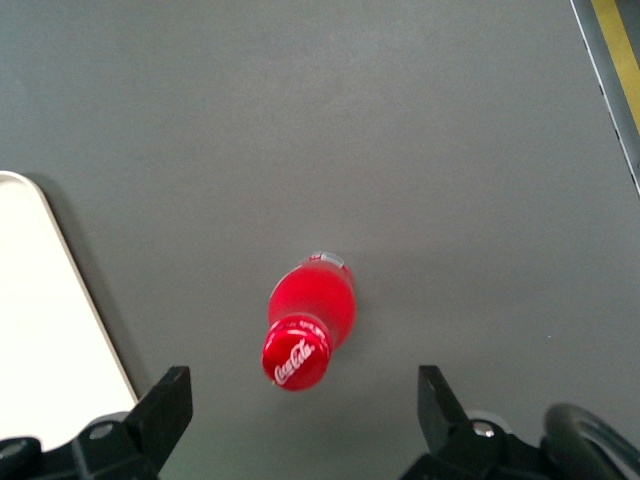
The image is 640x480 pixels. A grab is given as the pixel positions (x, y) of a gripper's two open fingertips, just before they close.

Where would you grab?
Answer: [[250, 318], [353, 348]]

